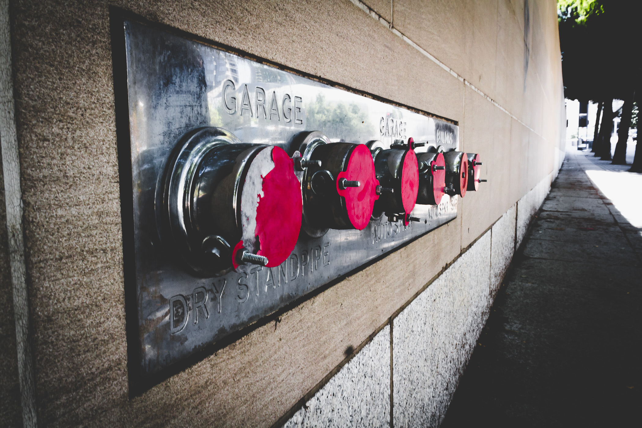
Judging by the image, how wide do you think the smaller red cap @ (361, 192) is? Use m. 0.090 metres.
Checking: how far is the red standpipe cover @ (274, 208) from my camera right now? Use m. 0.348 metres.
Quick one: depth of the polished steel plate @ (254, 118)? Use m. 0.417 metres.
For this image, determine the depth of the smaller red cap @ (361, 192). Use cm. 46.8 centimetres.
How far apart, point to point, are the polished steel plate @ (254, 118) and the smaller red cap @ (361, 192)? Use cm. 13.6 centimetres.
